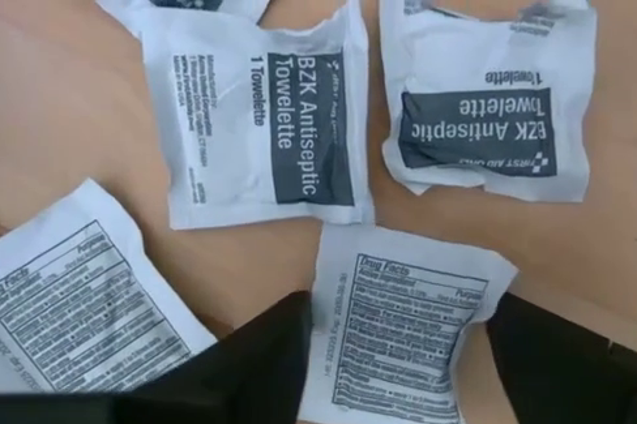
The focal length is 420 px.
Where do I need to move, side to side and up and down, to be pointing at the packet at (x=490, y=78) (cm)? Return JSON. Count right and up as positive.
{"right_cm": 1.8, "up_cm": 5.7}
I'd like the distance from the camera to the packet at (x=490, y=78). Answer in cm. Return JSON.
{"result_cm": 9.4}
